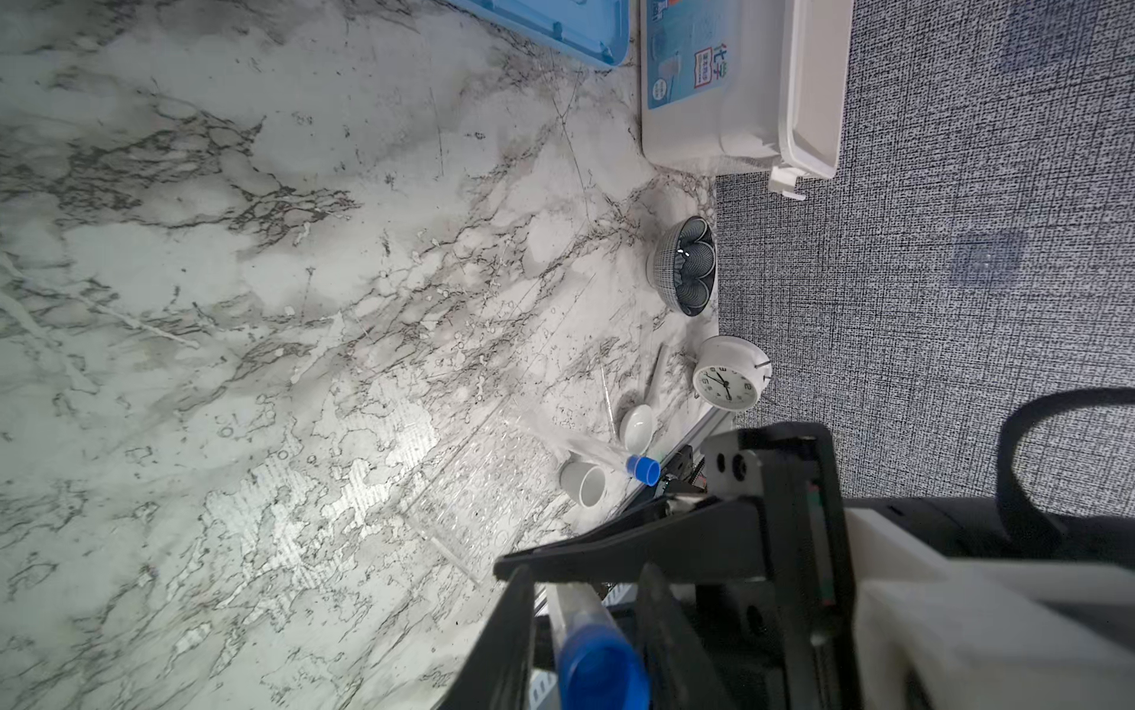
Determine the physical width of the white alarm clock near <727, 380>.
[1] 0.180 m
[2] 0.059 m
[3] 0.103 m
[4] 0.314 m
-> [3]
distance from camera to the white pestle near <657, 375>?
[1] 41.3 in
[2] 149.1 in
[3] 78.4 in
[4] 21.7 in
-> [4]
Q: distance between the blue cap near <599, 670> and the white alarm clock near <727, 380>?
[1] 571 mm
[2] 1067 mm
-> [1]
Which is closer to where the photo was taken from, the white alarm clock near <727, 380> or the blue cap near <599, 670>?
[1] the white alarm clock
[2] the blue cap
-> [2]
